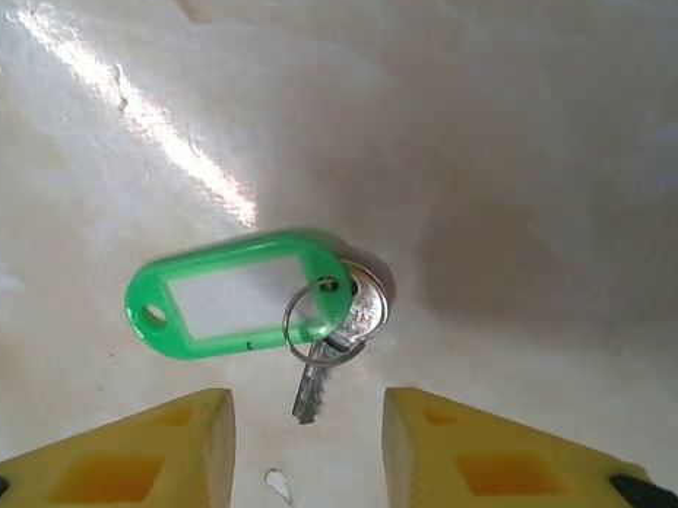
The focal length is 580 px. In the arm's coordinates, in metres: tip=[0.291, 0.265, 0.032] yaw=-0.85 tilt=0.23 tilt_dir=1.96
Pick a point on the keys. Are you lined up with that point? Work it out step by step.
Keys: at (328, 340)
Going straight down, the gripper lands at: (332, 341)
Error right in the image ≈ -0.001 m
Error up in the image ≈ 0.000 m
Image right, in the arm's axes = (cos(yaw), sin(yaw)) = (cos(-0.85), sin(-0.85)) = (0.660, -0.751)
Image up, in the arm's axes = (-sin(yaw), cos(yaw)) = (0.751, 0.660)
Move = error right · image right + error up · image up = -0.001 · (0.660, -0.751) + 0.000 · (0.751, 0.660) = (-0.001, 0.001) m
Goal = tip + move = (0.291, 0.265) + (-0.001, 0.001) = (0.290, 0.266) m
Length of the move = √((-0.001)² + 0.001²) = 0.001 m
Lined up (within 0.02 m)? 0.001 < 0.02, so yes
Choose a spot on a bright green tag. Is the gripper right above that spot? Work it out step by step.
Bright green tag: at (225, 299)
Going straight down, the gripper lands at: (332, 341)
Error right in the image ≈ -0.022 m
Error up in the image ≈ 0.006 m
Image right, in the arm's axes = (cos(yaw), sin(yaw)) = (cos(-0.85), sin(-0.85)) = (0.660, -0.751)
Image up, in the arm's axes = (-sin(yaw), cos(yaw)) = (0.751, 0.660)
Move = error right · image right + error up · image up = -0.022 · (0.660, -0.751) + 0.006 · (0.751, 0.660) = (-0.010, 0.020) m
Goal = tip + move = (0.291, 0.265) + (-0.010, 0.020) = (0.281, 0.285) m
Length of the move = √((-0.010)² + 0.020²) = 0.022 m
Lined up (within 0.02 m)? 0.022 ≥ 0.02, so no
